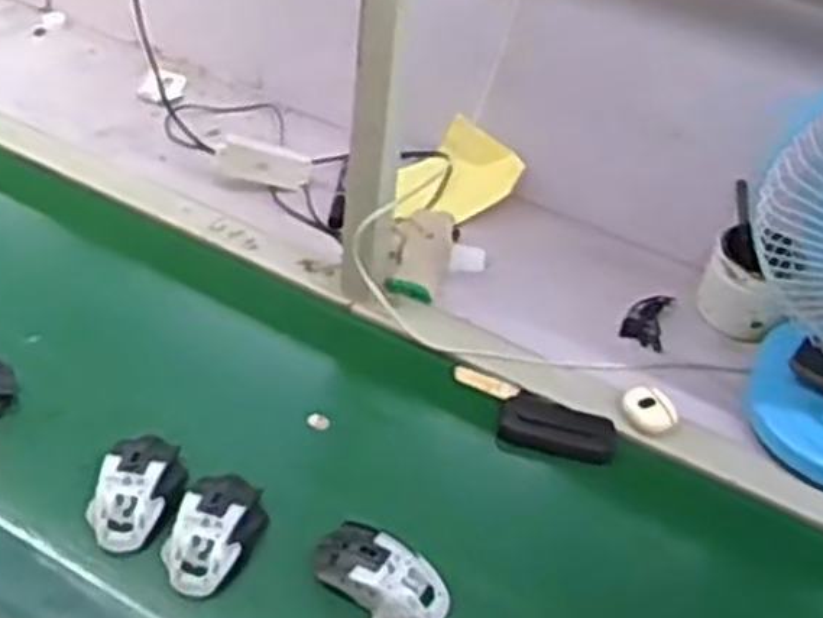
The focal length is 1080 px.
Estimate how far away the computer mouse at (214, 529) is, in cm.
92.1
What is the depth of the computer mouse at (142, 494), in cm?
95.1
